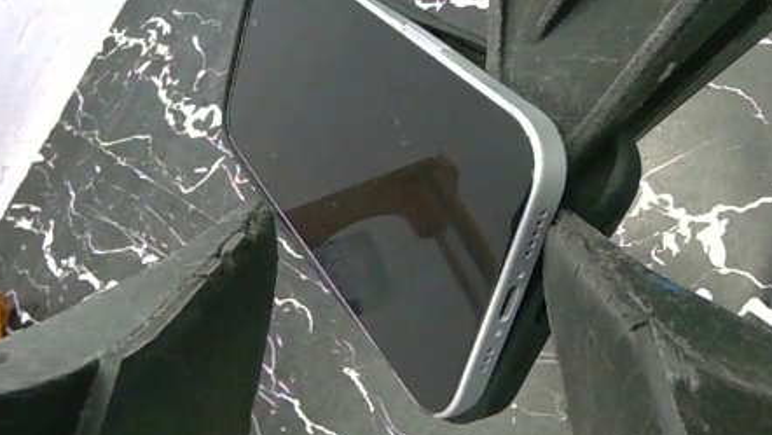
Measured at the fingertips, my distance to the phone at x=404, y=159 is 1.7 centimetres.
